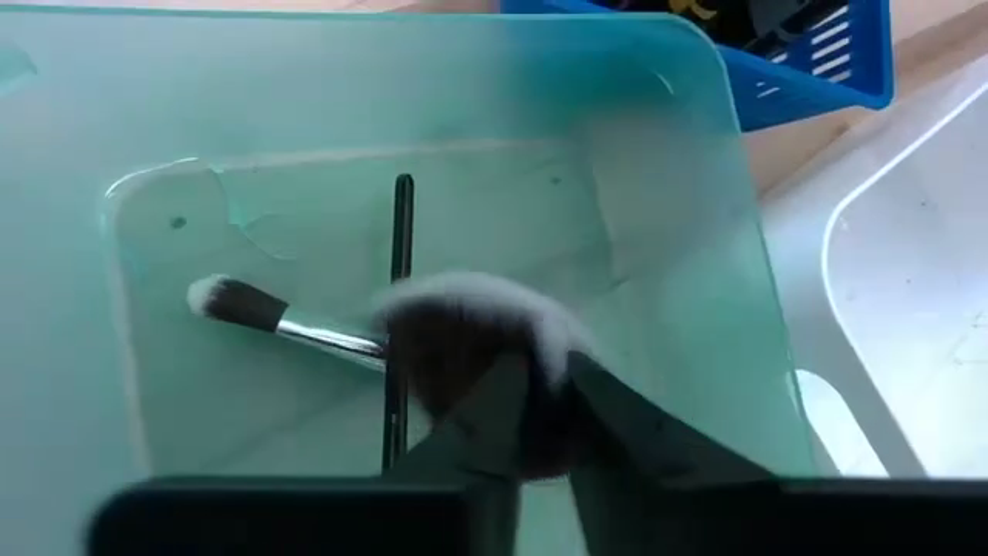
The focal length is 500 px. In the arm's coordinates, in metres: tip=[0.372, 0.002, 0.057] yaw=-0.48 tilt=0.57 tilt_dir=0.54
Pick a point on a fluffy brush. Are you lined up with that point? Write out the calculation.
Fluffy brush: pixel (463, 337)
Spot straight below the gripper: (463, 361)
Gap right in the image ≈ -0.013 m
Gap up in the image ≈ 0.008 m
Image right, in the arm's axes = (cos(yaw), sin(yaw)) = (cos(-0.48), sin(-0.48)) = (0.887, -0.462)
Image up, in the arm's axes = (-sin(yaw), cos(yaw)) = (0.462, 0.887)
Move = gap right · image right + gap up · image up = -0.013 · (0.887, -0.462) + 0.008 · (0.462, 0.887) = (-0.008, 0.013) m
Goal = tip + move = (0.372, 0.002) + (-0.008, 0.013) = (0.364, 0.015) m
Length of the move = √((-0.008)² + 0.013²) = 0.015 m
Lined up (within 0.02 m)? 0.015 < 0.02, so yes
